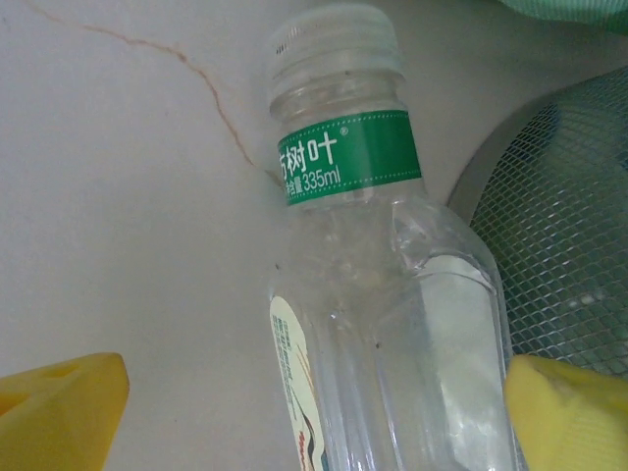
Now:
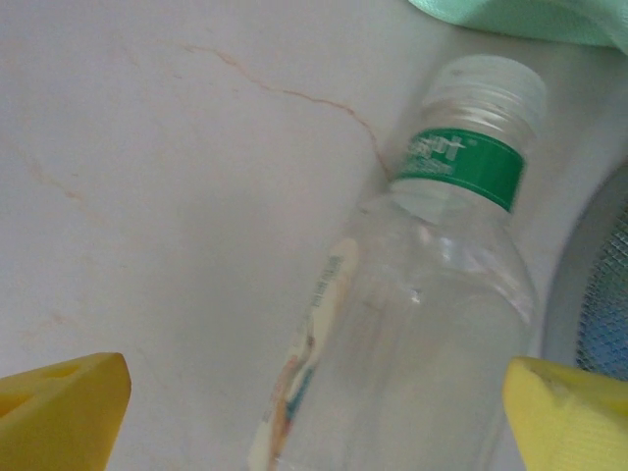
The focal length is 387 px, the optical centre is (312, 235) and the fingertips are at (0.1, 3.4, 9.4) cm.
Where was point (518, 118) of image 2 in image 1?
[375, 69]
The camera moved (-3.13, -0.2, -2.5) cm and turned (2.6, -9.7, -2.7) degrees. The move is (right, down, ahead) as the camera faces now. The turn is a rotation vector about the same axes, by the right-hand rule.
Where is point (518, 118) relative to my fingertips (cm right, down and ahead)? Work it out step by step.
Same point in image 1: (375, 69)
Lens distortion: small
Without the rotation = (375, 69) rotated by (-2.6, 9.7, 2.7) degrees = (451, 87)
Parallax in x = 451 - 518 = -67 px
Pixels from centre = 451 - 312 = 139 px
Depth = (focal length · move right - pixels from centre · move ahead) / parallax = (387 · (-3.13) - 139 · (-2.5)) / (-67) = (-1211.31 - (-347.5)) / (-67) = -863.81 / (-67) = 12.9 cm
Right of the camera ≈ 7.0 cm
Down from the camera ≈ -4.0 cm
From the fingertips = (right, down, depth) - fingertips = (7.0, -4.0, 12.9) - (0.1, 3.4, 9.4) = (6.9, -7.4, 3.5) cm
Would closing now pinch that exact spot? no
